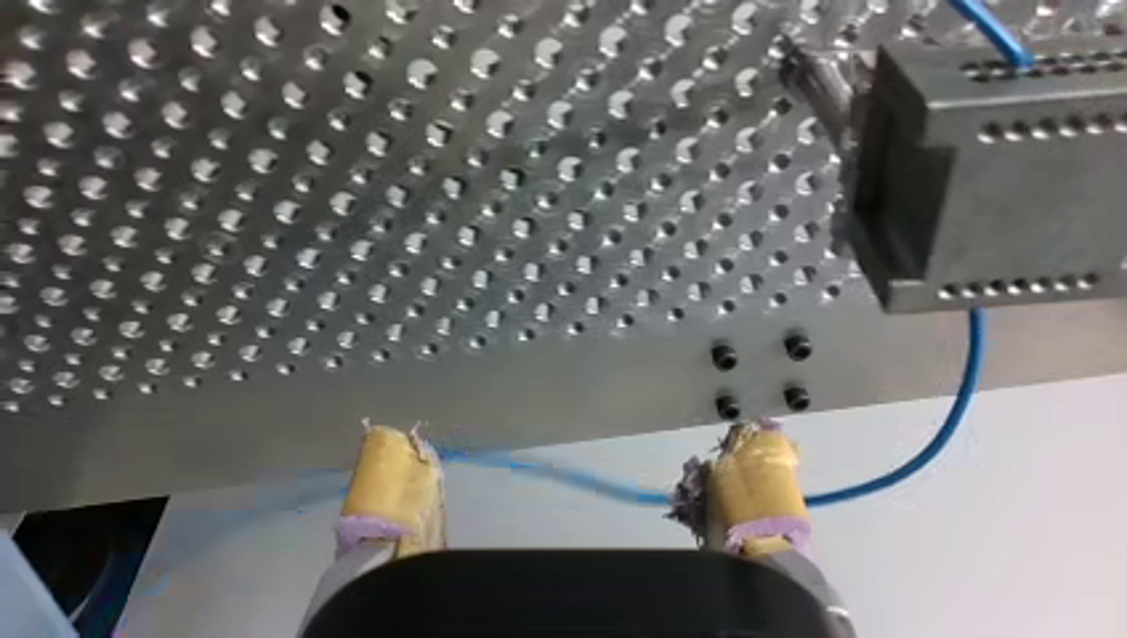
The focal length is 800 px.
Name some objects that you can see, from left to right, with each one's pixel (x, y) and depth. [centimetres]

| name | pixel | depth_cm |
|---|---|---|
| perforated metal plate | [237, 235] | 28.5 |
| black screw | [724, 357] | 32.4 |
| black screw | [726, 405] | 34.3 |
| black screw | [798, 400] | 34.4 |
| black screw | [798, 346] | 31.8 |
| gray metal block | [982, 182] | 12.6 |

